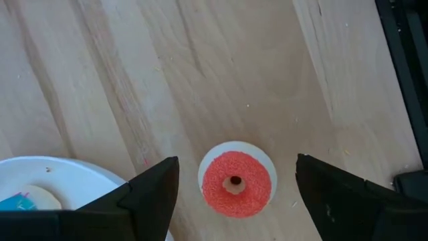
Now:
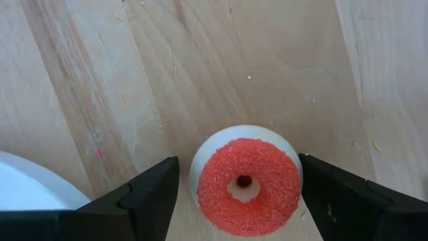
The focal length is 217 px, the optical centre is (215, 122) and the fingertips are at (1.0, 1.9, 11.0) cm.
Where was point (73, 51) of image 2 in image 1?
[126, 93]
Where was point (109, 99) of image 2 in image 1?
[151, 124]
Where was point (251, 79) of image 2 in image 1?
[249, 107]
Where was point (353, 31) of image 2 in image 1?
[322, 68]
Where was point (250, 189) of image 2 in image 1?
[240, 186]
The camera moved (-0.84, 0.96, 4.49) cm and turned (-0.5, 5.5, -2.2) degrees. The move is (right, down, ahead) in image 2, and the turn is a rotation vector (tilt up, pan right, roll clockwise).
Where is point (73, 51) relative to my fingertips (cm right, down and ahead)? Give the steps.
In image 1: (126, 93)
Lens distortion: small
With the camera's turn undone = (126, 93) rotated by (0.5, -5.5, 2.2) degrees = (102, 86)
Shift in y = 86 − 51 = 35 px
Pixels from centre = 86 − 122 = -36 px
Depth = (focal length × move down − pixels from centre × move ahead) / shift = (217 × 0.96 − (-36) × 4.49) / 35 = (208.32 − (-161.64)) / 35 = 369.96 / 35 = 10.6 cm
Right of the camera = (x − centre x) × depth / focal length = (73 − 215) × 10.6 / 217 = -6.9 cm
Down from the camera = (y − centre y) × depth / focal length = (51 − 122) × 10.6 / 217 = -3.5 cm
From the fingertips = (right, down, depth) − fingertips = (-6.9, -3.5, 10.6) − (1.0, 1.9, 11.0) = (-7.9, -5.4, -0.4) cm
Is that point where the fingertips would close? no
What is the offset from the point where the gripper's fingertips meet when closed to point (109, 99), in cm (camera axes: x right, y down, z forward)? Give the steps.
In image 1: (151, 124)
Lens distortion: small
With the camera's turn undone = (151, 124) rotated by (0.5, -5.5, 2.2) degrees = (128, 119)
Shift in y = 119 − 99 = 20 px
Pixels from centre = 119 − 122 = -3 px
Depth = (focal length × move down − pixels from centre × move ahead) / shift = (217 × 0.96 − (-3) × 4.49) / 20 = (208.32 − (-13.47)) / 20 = 221.79 / 20 = 11.1 cm
Right of the camera = (x − centre x) × depth / focal length = (109 − 215) × 11.1 / 217 = -5.4 cm
Down from the camera = (y − centre y) × depth / focal length = (99 − 122) × 11.1 / 217 = -1.2 cm
From the fingertips = (right, down, depth) − fingertips = (-5.4, -1.2, 11.1) − (1.0, 1.9, 11.0) = (-6.4, -3.1, 0.1) cm
Is that point where the fingertips would close? no
